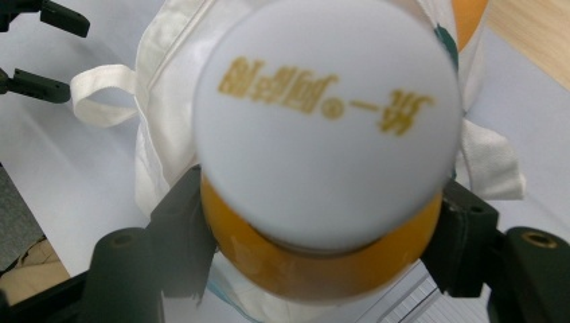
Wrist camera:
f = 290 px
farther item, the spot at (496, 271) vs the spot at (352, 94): the spot at (496, 271)
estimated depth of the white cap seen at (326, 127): 44 mm
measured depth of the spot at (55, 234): 330 mm
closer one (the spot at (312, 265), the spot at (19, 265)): the spot at (312, 265)
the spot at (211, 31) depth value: 283 mm
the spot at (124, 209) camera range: 319 mm
